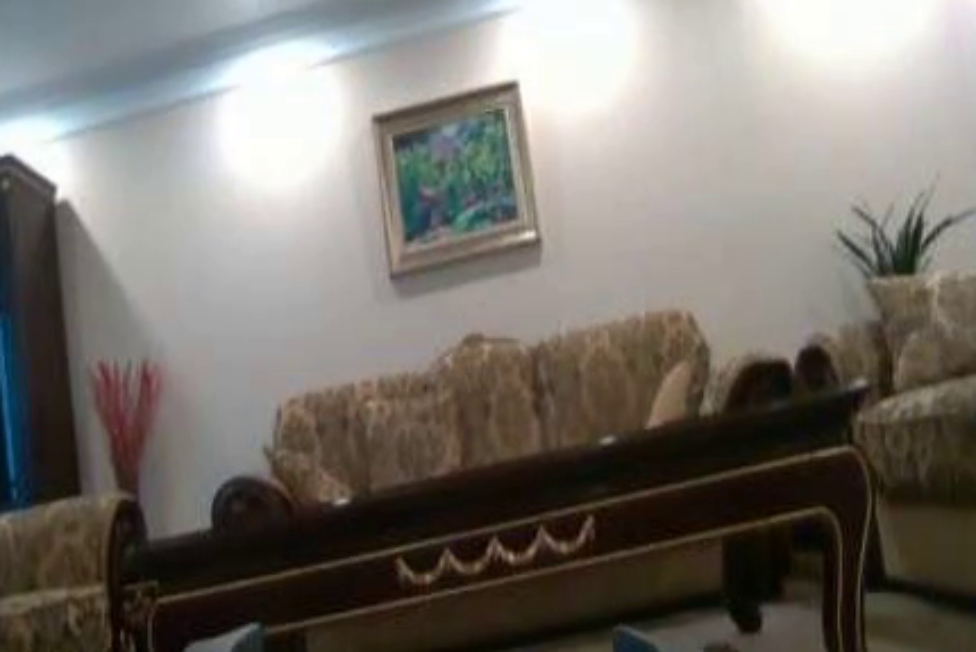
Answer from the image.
1. Looking at the painting, how wide is it?
2.5 feet
2. I want to know how far the painting is from the camera.
12.6 feet
